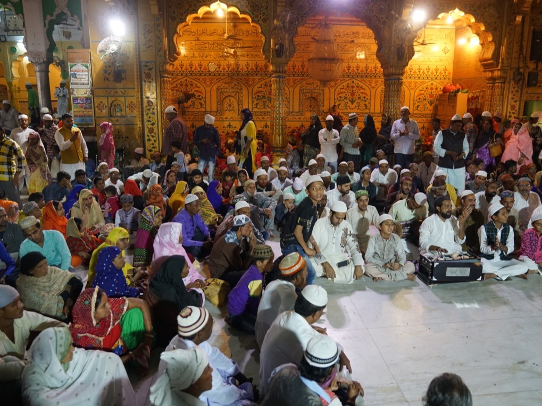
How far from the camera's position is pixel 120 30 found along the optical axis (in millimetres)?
9709

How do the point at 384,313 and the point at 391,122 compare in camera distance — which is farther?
the point at 391,122

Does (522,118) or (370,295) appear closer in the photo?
(370,295)

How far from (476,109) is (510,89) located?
3.80 feet

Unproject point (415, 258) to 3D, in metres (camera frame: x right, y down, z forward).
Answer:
(1.96, 0.75, 6.00)

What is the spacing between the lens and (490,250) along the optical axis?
5282 millimetres

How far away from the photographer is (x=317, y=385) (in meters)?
2.25

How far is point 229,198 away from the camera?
7.44 metres

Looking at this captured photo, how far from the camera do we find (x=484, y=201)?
21.3ft

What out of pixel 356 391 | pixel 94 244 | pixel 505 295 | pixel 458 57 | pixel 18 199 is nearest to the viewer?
pixel 356 391

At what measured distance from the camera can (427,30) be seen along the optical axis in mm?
12931

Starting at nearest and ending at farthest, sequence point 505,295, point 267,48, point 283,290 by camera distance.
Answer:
1. point 283,290
2. point 505,295
3. point 267,48

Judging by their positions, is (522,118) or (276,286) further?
(522,118)

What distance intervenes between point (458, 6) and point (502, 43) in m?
1.39

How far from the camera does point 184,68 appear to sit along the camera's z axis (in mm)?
12874

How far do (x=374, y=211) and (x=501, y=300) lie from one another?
2.07 metres

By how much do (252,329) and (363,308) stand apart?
4.08 feet

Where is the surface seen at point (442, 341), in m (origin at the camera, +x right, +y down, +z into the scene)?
(1.50, 1.21, 3.86)

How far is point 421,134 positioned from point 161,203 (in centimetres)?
984

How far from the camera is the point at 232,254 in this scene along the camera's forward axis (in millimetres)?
4769

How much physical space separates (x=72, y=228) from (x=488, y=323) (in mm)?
4759

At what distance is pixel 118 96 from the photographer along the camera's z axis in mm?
10050

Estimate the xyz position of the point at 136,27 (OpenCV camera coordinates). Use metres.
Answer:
(-2.89, -3.78, 9.71)
